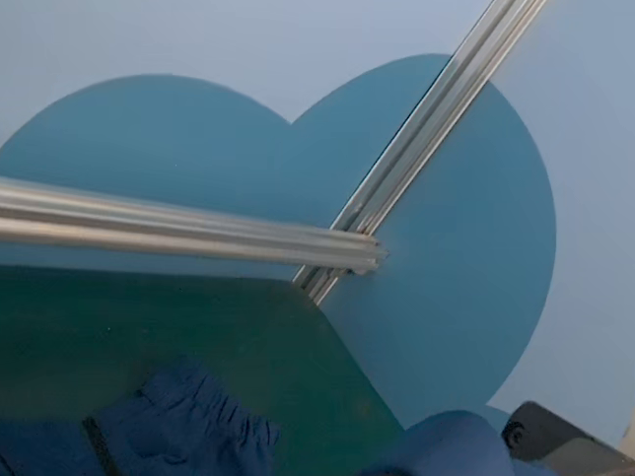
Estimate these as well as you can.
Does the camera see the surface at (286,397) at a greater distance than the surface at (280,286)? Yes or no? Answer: no
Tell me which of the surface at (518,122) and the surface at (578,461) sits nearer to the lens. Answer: the surface at (578,461)
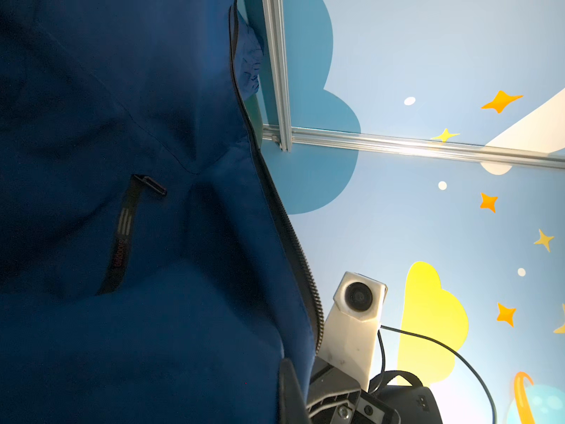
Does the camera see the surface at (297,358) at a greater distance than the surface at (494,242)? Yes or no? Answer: no
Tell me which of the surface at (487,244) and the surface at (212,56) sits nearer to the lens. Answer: the surface at (212,56)
